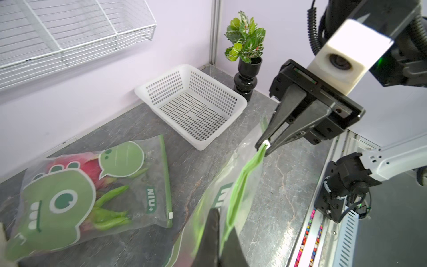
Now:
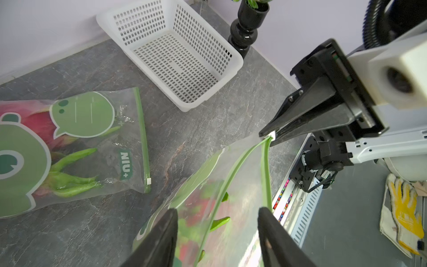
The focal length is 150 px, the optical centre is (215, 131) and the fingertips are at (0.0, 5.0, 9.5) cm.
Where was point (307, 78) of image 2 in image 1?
[281, 92]
